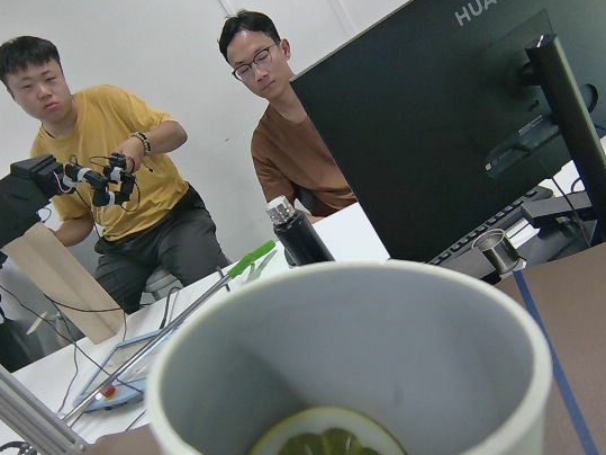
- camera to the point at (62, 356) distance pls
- 171.7 centimeters
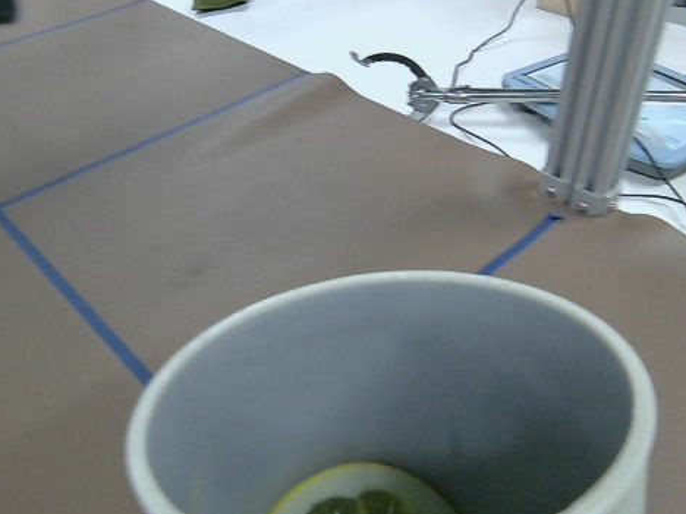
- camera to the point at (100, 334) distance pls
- 52.3 centimeters
